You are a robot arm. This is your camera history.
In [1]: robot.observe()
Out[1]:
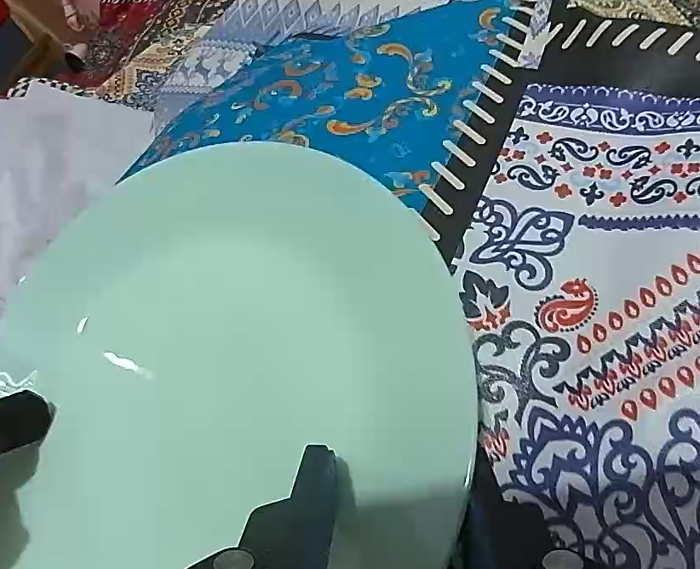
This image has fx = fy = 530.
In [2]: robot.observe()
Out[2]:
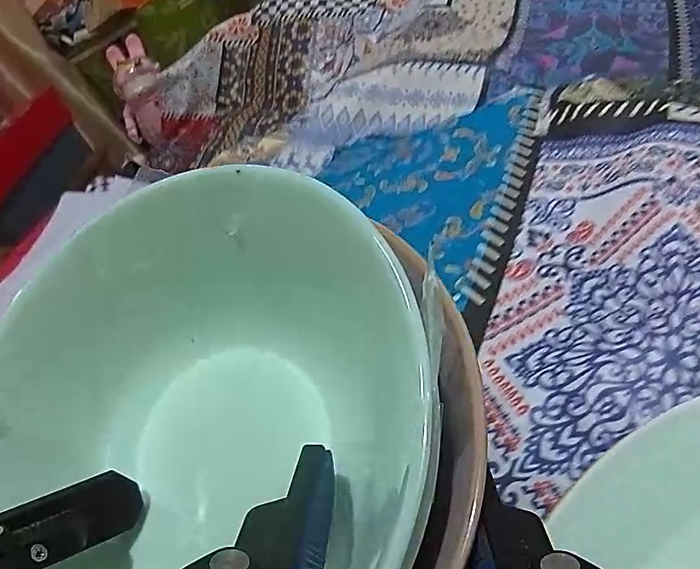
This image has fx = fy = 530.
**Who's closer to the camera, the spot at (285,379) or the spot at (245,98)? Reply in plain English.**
The spot at (285,379) is nearer the lens.

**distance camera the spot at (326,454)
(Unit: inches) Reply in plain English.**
About 4.4 inches.

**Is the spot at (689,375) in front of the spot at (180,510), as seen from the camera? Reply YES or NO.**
NO

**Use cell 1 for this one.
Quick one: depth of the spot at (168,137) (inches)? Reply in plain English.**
The spot at (168,137) sits about 8.8 inches away.

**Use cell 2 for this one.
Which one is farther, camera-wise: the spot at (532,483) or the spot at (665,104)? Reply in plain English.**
The spot at (665,104) lies farther out.

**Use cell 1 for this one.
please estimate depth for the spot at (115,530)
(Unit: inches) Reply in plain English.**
Estimated at 5.3 inches.

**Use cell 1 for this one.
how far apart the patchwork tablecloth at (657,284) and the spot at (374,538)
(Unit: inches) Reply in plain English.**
The distance is about 3.6 inches.

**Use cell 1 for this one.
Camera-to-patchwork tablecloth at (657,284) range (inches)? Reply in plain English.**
4.5 inches, roughly.

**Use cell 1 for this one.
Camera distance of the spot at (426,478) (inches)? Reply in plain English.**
Depth: 4.2 inches.

